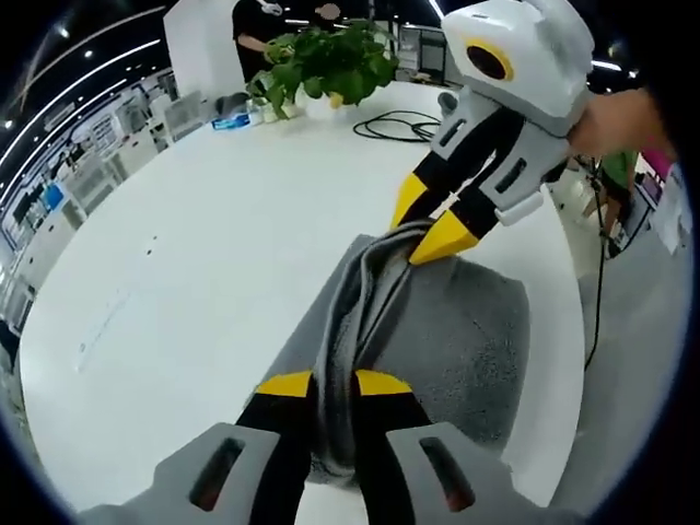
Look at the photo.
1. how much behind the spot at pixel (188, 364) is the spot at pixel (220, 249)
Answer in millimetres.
88 mm
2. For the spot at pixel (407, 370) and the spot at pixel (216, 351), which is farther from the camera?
the spot at pixel (216, 351)
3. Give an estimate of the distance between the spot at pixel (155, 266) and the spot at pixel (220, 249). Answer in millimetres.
114 mm
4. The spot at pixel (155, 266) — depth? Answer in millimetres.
248 mm
